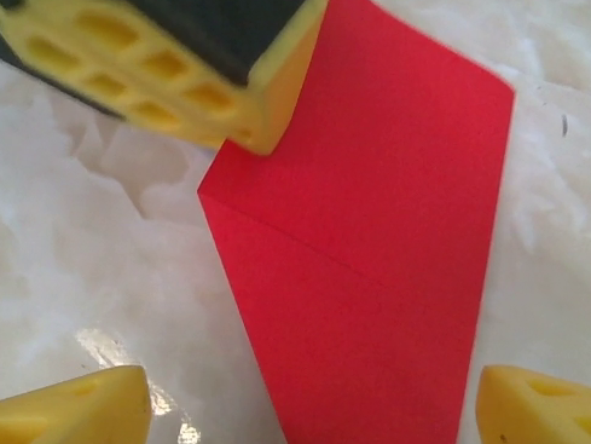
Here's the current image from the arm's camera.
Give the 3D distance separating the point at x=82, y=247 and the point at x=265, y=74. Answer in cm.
It comes to 9.2 cm.

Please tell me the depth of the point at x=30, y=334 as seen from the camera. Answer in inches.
It's roughly 5.3 in from the lens.

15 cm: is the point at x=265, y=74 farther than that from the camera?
No.

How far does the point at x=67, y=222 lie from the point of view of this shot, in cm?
15.1 cm.

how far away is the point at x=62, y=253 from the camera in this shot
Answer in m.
That's 0.146 m.

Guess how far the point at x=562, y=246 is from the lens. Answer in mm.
The point at x=562, y=246 sits about 176 mm away.

